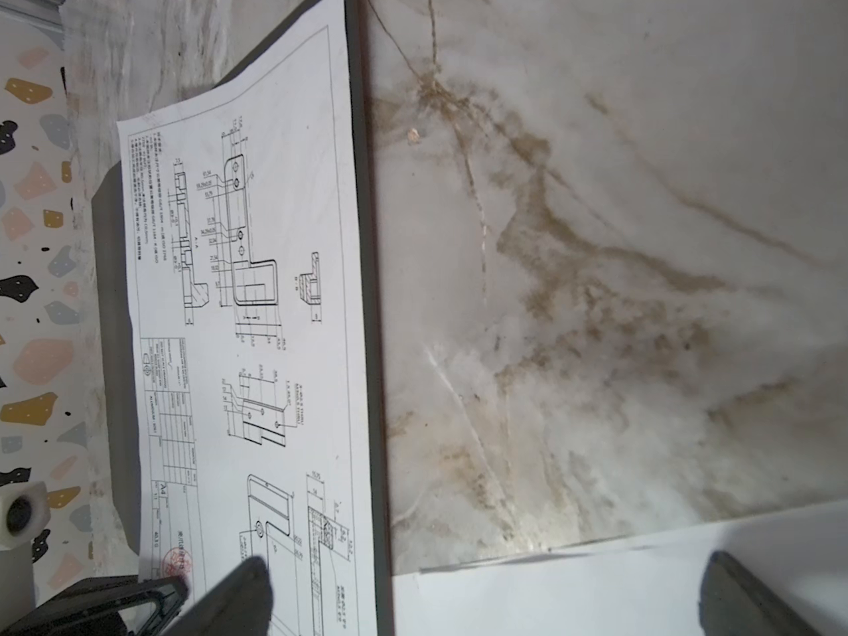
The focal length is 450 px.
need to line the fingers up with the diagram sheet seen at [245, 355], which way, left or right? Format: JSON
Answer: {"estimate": "left"}
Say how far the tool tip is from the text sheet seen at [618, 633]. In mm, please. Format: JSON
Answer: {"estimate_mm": 43}
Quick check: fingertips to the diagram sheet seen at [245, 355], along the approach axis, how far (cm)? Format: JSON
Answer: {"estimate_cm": 14.2}
